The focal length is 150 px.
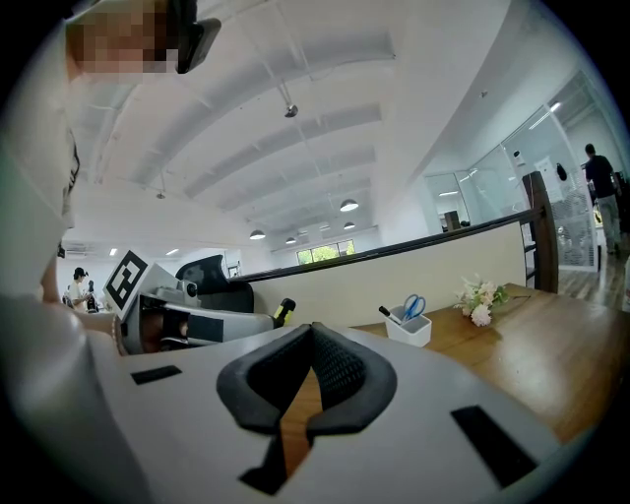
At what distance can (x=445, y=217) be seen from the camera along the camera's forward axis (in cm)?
177.0

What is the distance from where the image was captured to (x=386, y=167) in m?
3.264

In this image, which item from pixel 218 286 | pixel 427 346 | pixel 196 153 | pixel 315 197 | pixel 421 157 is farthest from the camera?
pixel 315 197

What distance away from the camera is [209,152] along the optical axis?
2.438 meters

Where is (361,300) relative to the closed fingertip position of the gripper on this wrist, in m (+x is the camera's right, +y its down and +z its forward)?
(0.199, 0.159, 0.458)

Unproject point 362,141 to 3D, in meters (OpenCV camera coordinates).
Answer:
(1.171, -2.576, 3.020)

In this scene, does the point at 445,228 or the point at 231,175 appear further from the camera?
the point at 231,175

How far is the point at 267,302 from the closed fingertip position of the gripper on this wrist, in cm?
63.5

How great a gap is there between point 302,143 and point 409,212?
2.957 m

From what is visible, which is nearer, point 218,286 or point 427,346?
point 427,346

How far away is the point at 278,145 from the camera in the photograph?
283.4cm

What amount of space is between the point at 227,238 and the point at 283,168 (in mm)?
3184

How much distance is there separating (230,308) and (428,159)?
118.23 inches

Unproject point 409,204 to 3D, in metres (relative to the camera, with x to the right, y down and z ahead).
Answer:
(2.251, -1.045, 3.093)

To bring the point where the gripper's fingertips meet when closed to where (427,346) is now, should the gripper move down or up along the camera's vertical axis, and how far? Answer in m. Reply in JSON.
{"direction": "down", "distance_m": 0.217}

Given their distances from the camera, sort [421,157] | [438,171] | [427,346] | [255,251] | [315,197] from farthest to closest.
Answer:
[255,251]
[315,197]
[438,171]
[421,157]
[427,346]

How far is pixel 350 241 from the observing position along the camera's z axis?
512.4 cm

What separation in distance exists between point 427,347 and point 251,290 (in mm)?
656

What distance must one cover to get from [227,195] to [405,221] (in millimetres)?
5090

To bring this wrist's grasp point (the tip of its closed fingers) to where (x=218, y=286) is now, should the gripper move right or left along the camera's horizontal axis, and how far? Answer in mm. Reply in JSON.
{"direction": "left", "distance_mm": 447}

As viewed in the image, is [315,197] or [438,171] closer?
[438,171]

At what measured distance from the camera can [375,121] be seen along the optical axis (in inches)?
98.24

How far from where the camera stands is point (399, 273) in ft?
1.775

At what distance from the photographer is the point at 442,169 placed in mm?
2602

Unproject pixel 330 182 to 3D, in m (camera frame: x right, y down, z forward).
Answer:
(0.502, -2.033, 4.348)

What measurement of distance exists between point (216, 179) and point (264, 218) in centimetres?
232.6

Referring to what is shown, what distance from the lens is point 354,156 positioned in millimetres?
3472
